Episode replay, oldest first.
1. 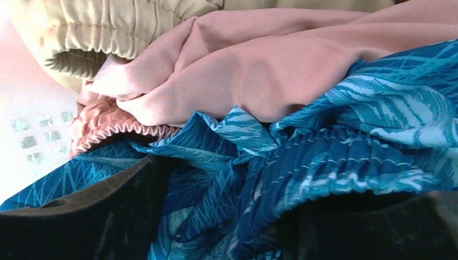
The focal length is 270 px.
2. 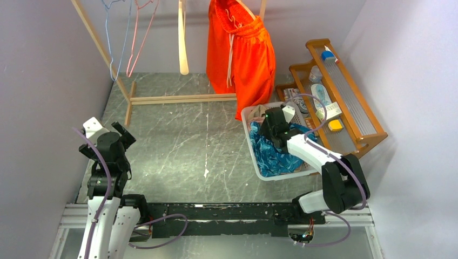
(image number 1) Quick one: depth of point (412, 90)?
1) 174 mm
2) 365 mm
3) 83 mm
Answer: 3)
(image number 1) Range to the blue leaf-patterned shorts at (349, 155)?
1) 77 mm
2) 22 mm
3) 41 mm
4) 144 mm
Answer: 1)
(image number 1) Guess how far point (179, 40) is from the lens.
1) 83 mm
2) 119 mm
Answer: 2)
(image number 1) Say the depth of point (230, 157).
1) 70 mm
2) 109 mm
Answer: 2)
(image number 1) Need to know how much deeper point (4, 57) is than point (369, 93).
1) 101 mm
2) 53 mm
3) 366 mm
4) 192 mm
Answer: 2)
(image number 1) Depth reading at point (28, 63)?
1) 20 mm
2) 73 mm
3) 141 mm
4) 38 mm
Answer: 3)
